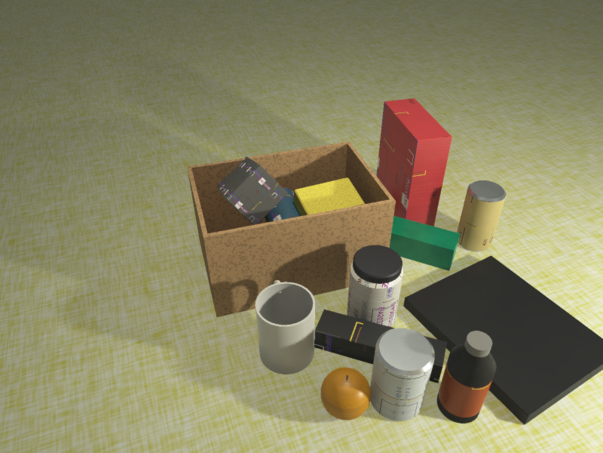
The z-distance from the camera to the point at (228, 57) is 1.752 m.
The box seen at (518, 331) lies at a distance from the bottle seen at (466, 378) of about 0.200 m.
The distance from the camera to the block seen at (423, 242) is 0.891 m.
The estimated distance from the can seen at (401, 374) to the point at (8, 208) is 0.894 m.
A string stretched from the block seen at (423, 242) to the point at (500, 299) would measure 0.158 m.
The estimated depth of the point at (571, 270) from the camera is 0.902 m.
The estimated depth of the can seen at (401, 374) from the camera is 0.608 m.
